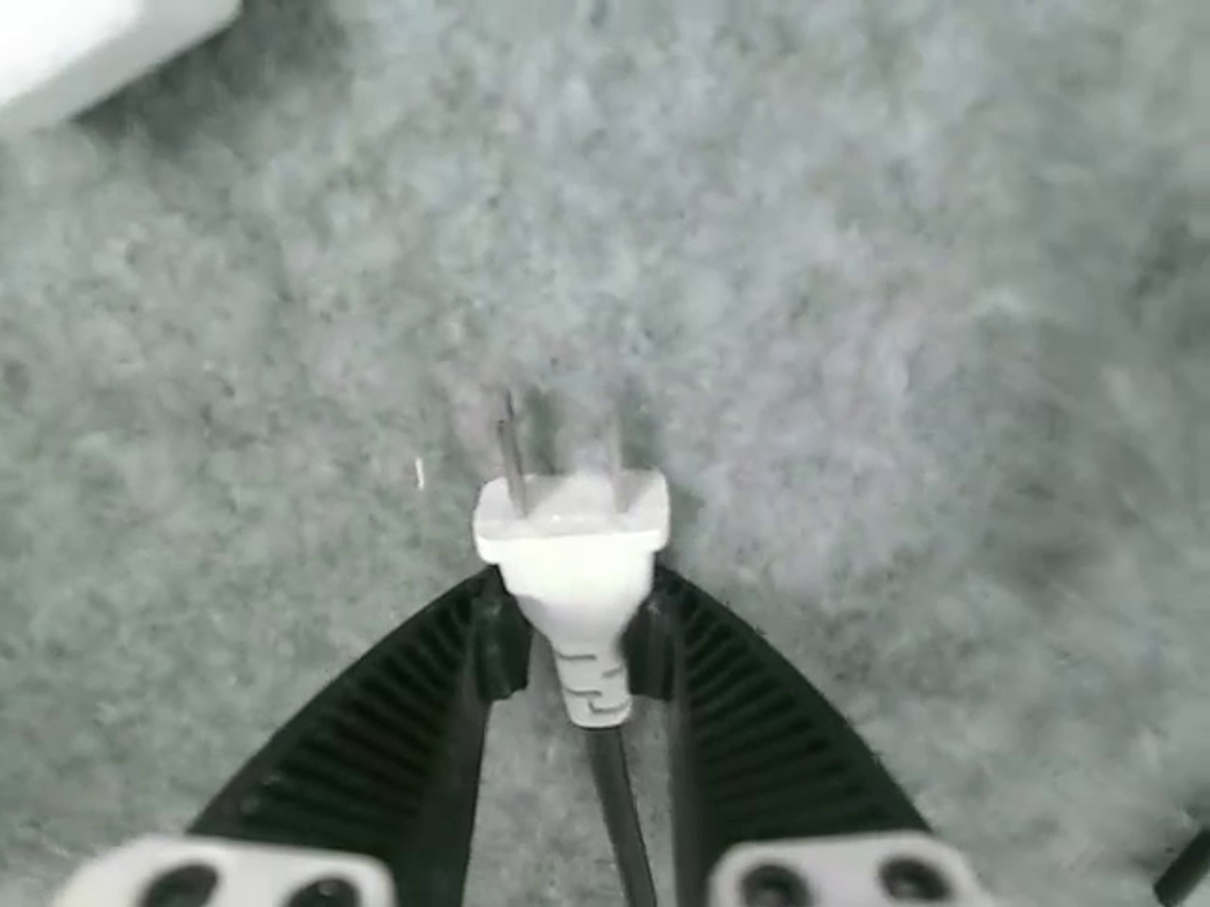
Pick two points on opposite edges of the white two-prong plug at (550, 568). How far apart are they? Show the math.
Physical size ≈ 2.2 cm
Edge pixels: (481, 554), (649, 590)
Size in pixels = √((649 - 481)² + (590 - 554)²) = 172 px
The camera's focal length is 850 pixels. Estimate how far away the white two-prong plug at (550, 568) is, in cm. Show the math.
Depth = focal length × physical size / size in pixels = 850 × 2.2 / 172 = 10.9 cm
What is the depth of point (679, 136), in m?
0.092
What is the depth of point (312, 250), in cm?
9.9
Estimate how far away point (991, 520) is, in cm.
11.1
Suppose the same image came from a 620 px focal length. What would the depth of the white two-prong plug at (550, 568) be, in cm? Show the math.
Depth = focal length × physical size / size in pixels = 620 × 2.2 / 172 = 7.9 cm
